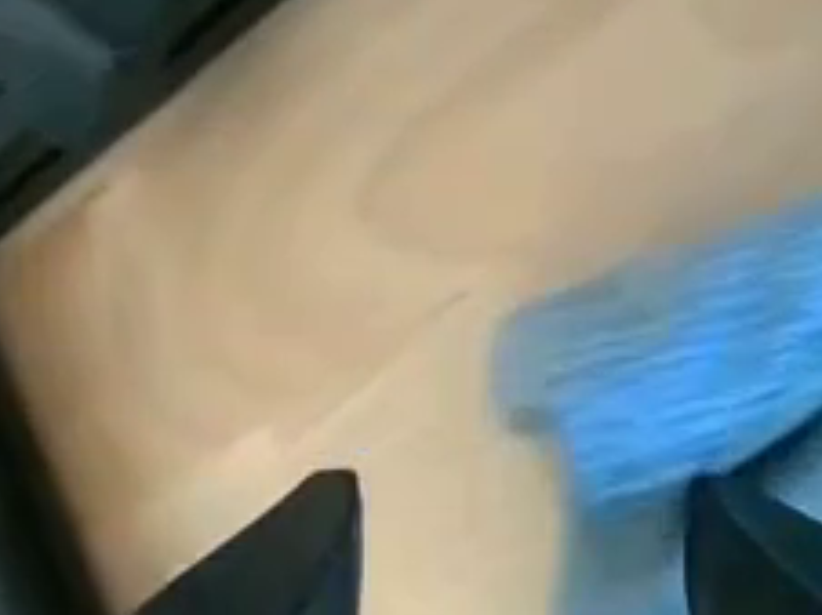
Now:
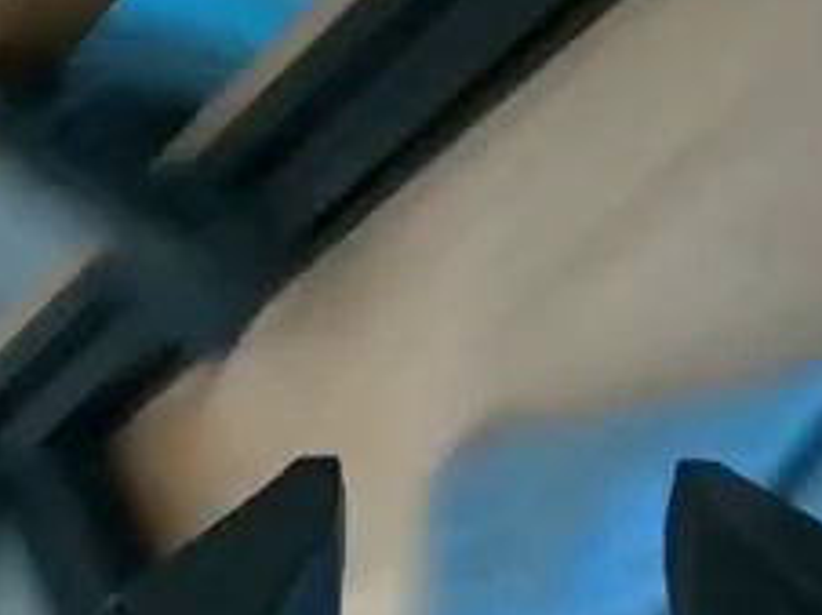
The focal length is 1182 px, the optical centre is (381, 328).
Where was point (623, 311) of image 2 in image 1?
[577, 105]
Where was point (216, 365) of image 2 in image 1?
[100, 177]
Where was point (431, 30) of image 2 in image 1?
out of view
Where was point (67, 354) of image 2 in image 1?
out of view
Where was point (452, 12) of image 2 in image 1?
out of view
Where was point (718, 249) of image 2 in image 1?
[691, 30]
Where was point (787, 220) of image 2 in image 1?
out of view
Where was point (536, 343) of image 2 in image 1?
[472, 145]
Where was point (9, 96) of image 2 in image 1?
out of view
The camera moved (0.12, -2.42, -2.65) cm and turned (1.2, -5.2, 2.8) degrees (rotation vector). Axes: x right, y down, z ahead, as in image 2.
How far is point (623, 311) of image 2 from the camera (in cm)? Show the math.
Same point in image 1: (577, 105)
Lens distortion: small
Corrected for the turn = (577, 105) rotated by (-1.2, 5.2, -2.8) degrees = (677, 114)
Parallax in y = 114 - 311 = -197 px
Pixels from centre = 114 - 328 = -214 px
Depth = (focal length × move down - pixels from centre × move ahead) / parallax = (1182 × (-2.42) - (-214) × (-2.65)) / (-197) = (-2860.44 - 567.1) / (-197) = -3427.54 / (-197) = 17.4 cm
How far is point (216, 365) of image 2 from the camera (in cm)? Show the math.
Same point in image 1: (100, 177)
Lens distortion: small
Corrected for the turn = (100, 177) rotated by (-1.2, 5.2, -2.8) degrees = (205, 216)
Parallax in y = 216 - 365 = -149 px
Pixels from centre = 216 - 328 = -112 px
Depth = (focal length × move down - pixels from centre × move ahead) / parallax = (1182 × (-2.42) - (-112) × (-2.65)) / (-149) = (-2860.44 - 296.8) / (-149) = -3157.24 / (-149) = 21.2 cm
